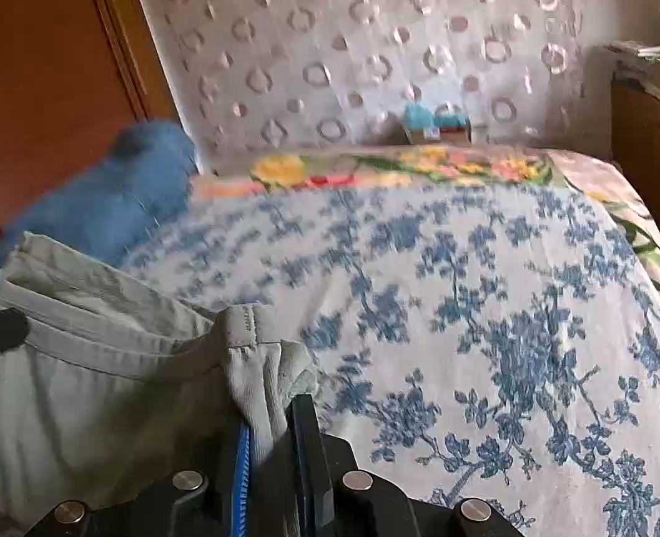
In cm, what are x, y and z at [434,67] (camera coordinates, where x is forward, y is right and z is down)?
(186.6, 57.1, -104.6)

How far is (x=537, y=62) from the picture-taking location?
1.681m

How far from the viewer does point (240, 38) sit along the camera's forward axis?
1.942 meters

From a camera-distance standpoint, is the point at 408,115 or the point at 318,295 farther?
the point at 408,115

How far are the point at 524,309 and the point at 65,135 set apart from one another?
1173 mm

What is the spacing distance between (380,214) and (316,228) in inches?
2.82

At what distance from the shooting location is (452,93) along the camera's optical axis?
1.924 m

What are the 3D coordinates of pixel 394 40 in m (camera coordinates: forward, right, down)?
(1.827, 0.371, -1.173)

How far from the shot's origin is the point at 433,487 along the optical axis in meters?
0.183

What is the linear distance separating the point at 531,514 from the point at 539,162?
4.621ft

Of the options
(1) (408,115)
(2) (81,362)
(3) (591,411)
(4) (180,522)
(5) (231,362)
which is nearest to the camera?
(4) (180,522)

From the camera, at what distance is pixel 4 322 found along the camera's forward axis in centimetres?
14.2

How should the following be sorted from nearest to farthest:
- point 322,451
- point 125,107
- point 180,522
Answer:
point 180,522
point 322,451
point 125,107

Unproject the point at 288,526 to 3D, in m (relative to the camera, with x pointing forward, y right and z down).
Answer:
(0.091, -0.009, 0.068)

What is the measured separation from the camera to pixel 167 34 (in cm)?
197.7

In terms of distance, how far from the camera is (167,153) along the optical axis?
532mm

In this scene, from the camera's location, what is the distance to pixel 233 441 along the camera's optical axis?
0.089m

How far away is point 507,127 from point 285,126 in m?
1.225

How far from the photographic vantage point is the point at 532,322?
0.269 metres

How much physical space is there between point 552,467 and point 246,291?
0.284 meters

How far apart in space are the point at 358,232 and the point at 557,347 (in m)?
0.230

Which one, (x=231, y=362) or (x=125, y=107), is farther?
(x=125, y=107)

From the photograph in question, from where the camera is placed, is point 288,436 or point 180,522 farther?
point 288,436
